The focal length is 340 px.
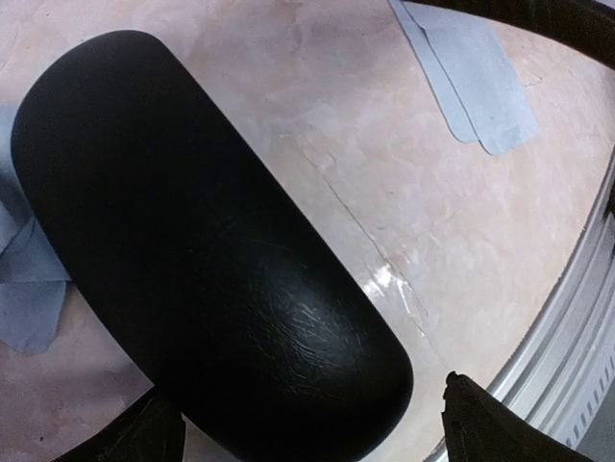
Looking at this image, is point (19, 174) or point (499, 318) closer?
point (19, 174)

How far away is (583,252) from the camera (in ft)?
0.573

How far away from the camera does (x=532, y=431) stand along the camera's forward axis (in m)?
0.057

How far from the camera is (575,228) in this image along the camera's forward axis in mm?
174

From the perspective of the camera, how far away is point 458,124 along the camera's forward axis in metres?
0.150

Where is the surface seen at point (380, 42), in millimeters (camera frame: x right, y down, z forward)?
(34, -90, 143)

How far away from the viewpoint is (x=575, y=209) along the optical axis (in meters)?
0.177

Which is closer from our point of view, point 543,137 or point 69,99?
point 69,99

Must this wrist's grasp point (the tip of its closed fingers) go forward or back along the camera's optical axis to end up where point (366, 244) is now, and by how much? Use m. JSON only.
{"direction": "forward", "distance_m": 0.034}

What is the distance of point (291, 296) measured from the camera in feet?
0.255

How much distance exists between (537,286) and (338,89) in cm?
14.6

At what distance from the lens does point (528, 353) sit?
14.9 cm

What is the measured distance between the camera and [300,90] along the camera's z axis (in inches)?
5.04

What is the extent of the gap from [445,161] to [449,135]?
0.047 ft

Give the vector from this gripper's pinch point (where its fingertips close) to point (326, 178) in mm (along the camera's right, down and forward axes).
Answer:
(5, -71, 32)

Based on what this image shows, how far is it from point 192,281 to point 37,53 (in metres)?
0.125

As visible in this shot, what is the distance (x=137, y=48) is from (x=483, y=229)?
159mm

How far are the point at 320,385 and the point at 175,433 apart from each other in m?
0.053

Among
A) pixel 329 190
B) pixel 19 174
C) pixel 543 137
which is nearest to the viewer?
pixel 19 174

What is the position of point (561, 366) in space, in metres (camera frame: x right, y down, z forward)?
(0.157, 0.083, 0.158)

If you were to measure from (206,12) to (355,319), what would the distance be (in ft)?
0.437

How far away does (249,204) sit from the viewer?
0.261 ft

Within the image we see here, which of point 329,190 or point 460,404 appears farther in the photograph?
point 329,190

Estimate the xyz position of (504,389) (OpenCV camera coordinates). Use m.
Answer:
(0.101, 0.081, 0.143)

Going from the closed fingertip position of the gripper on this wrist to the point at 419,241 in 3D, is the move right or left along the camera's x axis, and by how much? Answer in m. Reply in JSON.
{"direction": "right", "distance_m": 0.045}

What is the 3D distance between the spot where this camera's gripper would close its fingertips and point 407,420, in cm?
6.0

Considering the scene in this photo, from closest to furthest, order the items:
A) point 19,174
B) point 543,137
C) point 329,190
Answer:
point 19,174 < point 329,190 < point 543,137
